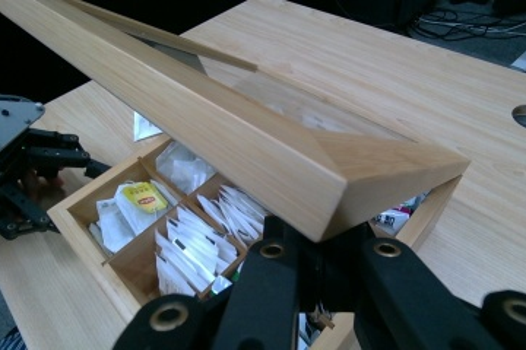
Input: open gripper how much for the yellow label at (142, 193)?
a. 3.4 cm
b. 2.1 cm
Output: b
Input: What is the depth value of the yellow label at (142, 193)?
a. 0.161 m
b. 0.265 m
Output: b
